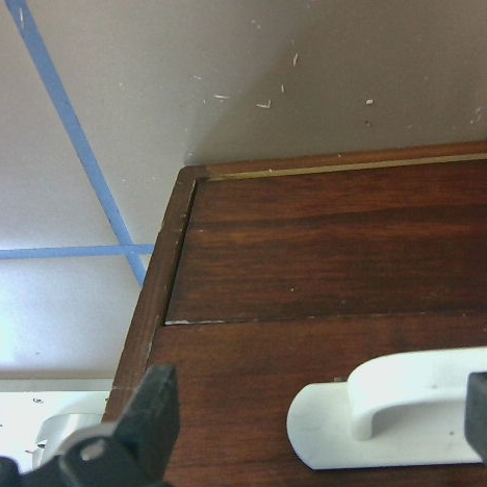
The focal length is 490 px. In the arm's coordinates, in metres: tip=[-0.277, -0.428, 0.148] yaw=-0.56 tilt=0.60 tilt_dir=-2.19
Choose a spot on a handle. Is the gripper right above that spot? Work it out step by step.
Handle: pixel (445, 411)
Spot straight below the gripper: (321, 116)
Gap right in the picture ~ 0.040 m
Gap up in the picture ~ -0.009 m
Picture right, in the arm's axes = (cos(yaw), sin(yaw)) = (cos(-0.56), sin(-0.56)) = (0.847, -0.531)
Picture up, in the arm's axes = (-sin(yaw), cos(yaw)) = (0.531, 0.847)
Move = gap right * picture right + gap up * picture up = 0.040 * (0.847, -0.531) + (-0.009) * (0.531, 0.847) = (0.029, -0.029) m
New position = tip + move = (-0.277, -0.428) + (0.029, -0.029) = (-0.248, -0.457) m
Distance to move = sqrt(0.029**2 + (-0.029)**2) = 0.041 m
Lined up (within 0.02 m)? 0.041 >= 0.02, so no
